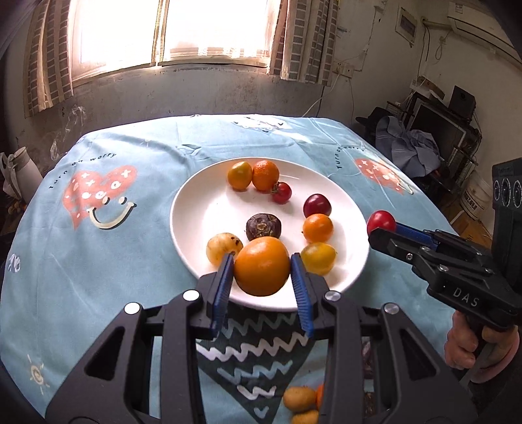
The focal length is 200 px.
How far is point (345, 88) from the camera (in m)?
1.032
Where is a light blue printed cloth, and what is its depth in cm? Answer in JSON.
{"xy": [97, 228], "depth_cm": 20.2}
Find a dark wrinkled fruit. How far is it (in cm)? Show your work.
Position in the image: (263, 226)
Edges: (245, 228), (280, 224)
Span in pixels = √((280 − 245)² + (228 − 224)²) = 35 px
Real span ≈ 4.1 cm
Distance from the camera = focal length × real span ÷ span in pixels = 200 × 4.1 ÷ 35 = 23.4 cm
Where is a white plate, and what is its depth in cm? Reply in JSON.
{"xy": [202, 208], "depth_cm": 26.2}
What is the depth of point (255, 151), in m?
0.387
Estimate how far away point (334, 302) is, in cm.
7.3
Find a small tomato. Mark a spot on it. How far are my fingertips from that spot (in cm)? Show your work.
Where the fingertips would meet: pixel (260, 259), depth ≈ 13.1 cm
Small tomato: pixel (282, 192), depth ≈ 28.6 cm
Forward = object depth − fingertip depth = 28.6 − 13.1 = 15.5 cm
Right of the fingertips ≈ 3.0 cm
Down from the fingertips ≈ -5.5 cm
Distance = √(forward² + right² + down²) = √(15.5² + 3.0² + (-5.5)²) = 16.7 cm
